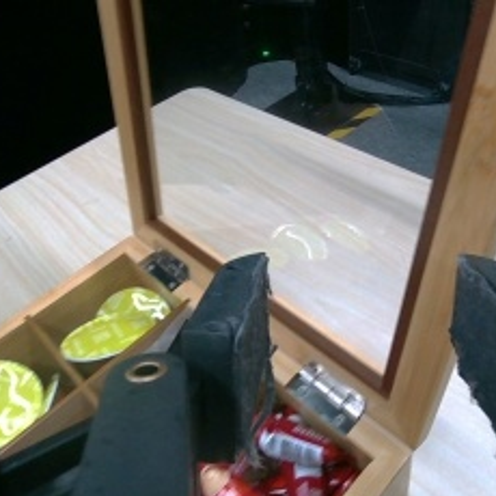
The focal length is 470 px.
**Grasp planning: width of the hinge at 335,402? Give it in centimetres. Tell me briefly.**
To fit around the hinge at 335,402, the fingers should spread 1.7 cm.

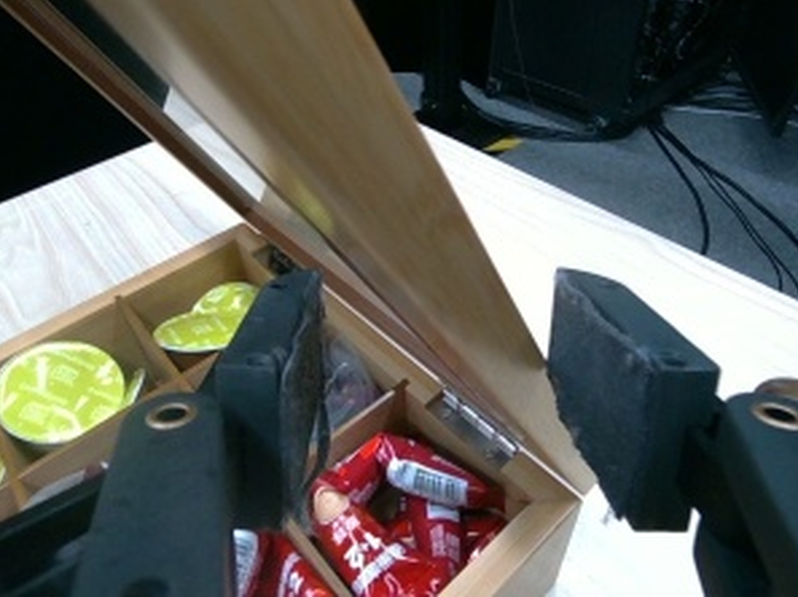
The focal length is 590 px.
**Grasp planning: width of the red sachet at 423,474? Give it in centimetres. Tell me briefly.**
To fit around the red sachet at 423,474, the fingers should spread 1.6 cm.

